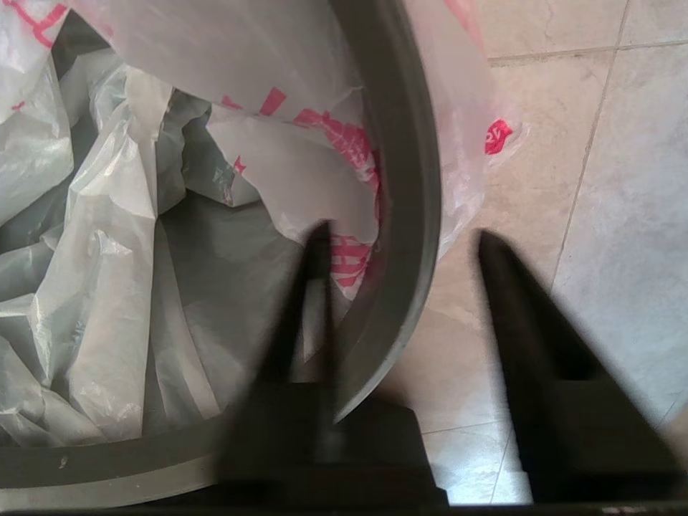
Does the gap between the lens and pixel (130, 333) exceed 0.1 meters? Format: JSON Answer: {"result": true}
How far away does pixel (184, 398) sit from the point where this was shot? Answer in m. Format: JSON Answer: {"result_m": 0.198}
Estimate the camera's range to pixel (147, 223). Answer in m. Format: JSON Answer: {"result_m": 0.210}
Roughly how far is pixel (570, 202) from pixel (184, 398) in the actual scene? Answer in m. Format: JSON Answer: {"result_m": 0.435}
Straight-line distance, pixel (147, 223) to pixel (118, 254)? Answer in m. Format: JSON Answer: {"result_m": 0.018}
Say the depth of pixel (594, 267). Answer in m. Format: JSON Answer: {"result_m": 0.545}
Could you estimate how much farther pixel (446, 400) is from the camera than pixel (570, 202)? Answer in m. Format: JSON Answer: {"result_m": 0.221}
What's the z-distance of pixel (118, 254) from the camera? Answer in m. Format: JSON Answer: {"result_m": 0.205}
